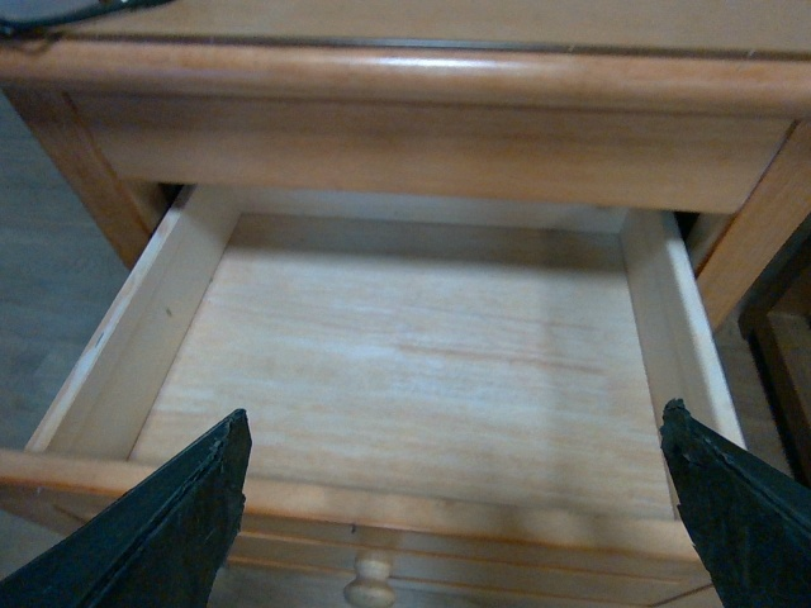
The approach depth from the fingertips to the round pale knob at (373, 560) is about 7.1 cm.
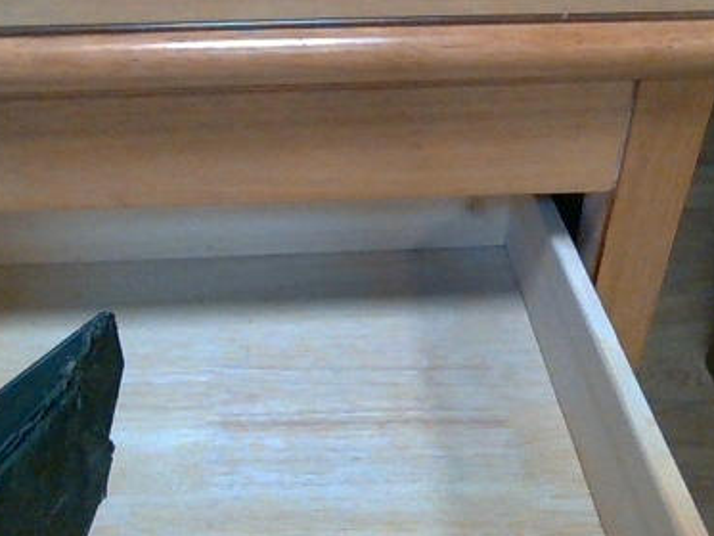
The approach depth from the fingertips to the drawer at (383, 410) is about 20.0 cm.
